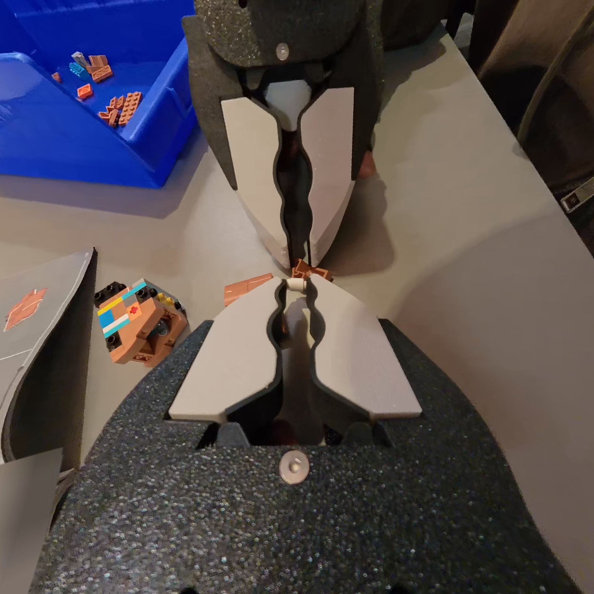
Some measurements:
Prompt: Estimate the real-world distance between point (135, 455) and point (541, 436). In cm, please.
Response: about 16.7 cm

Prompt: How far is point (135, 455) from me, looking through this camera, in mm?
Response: about 55 mm

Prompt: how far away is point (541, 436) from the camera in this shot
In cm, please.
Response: about 11.8 cm

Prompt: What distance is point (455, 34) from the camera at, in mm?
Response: about 234 mm

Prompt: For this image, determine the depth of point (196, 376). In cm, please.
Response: about 7.3 cm

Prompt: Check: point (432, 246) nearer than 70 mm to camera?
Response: no

